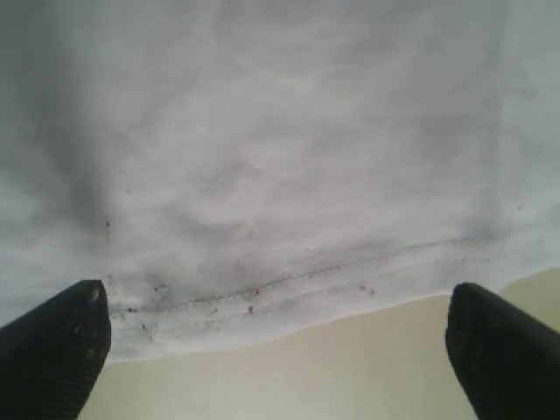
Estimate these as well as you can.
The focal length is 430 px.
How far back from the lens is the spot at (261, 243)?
14.8 centimeters

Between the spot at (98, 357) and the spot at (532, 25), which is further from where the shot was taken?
the spot at (532, 25)

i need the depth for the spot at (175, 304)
14.9 centimeters

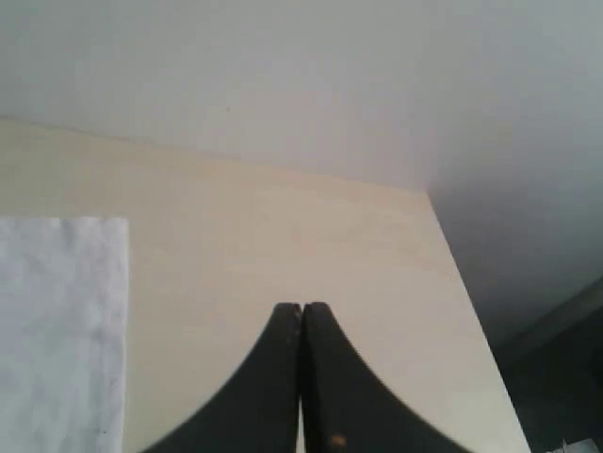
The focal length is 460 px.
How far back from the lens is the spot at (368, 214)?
66.1 centimeters

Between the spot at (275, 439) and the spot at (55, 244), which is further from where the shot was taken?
the spot at (55, 244)

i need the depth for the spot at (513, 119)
65.3 centimeters

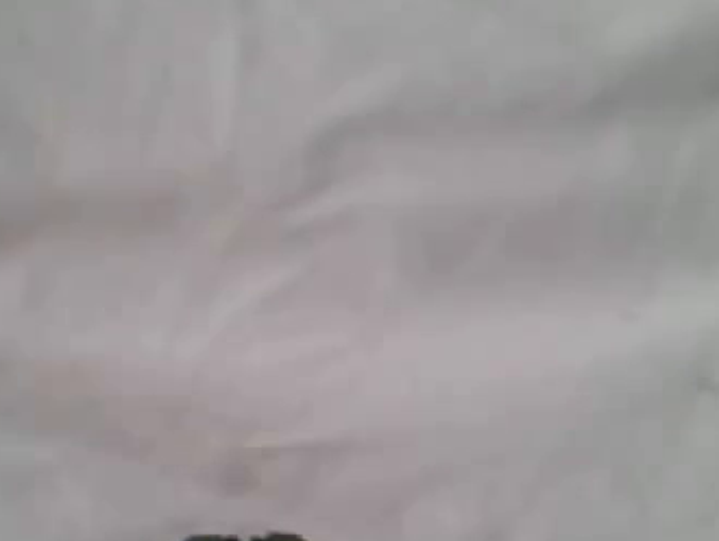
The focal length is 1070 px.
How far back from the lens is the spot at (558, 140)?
21.3 centimeters

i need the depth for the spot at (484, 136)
21.5 centimeters

